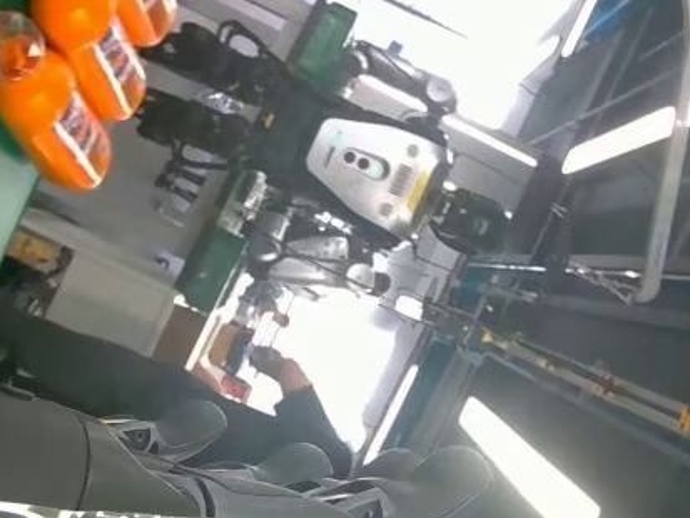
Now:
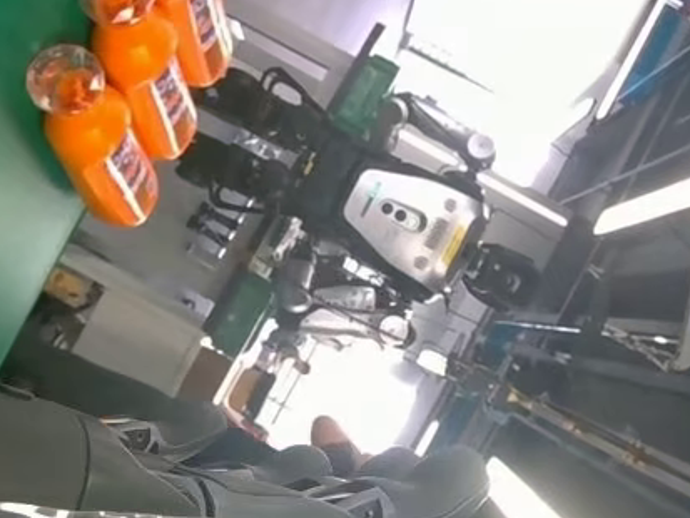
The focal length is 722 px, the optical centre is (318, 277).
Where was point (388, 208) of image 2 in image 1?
[350, 157]
